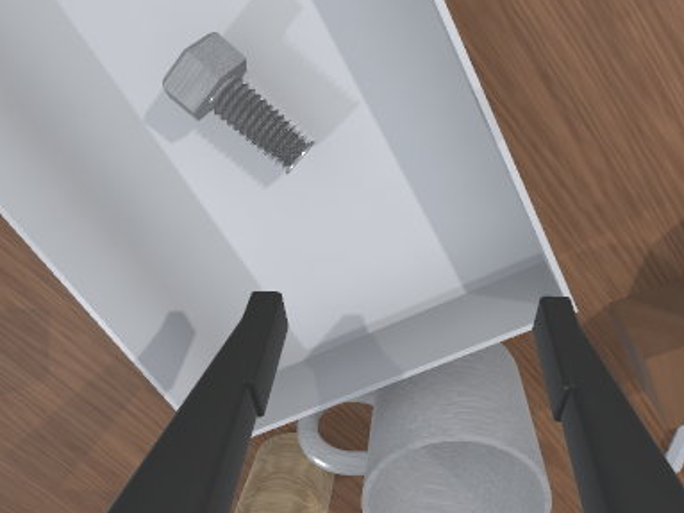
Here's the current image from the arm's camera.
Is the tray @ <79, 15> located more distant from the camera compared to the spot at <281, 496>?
No

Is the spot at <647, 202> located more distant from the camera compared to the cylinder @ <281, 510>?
No

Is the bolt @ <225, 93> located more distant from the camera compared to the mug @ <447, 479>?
No

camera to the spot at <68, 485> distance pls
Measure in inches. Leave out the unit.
14.6

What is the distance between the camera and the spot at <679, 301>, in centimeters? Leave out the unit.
21.9

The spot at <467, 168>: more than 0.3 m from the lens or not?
No

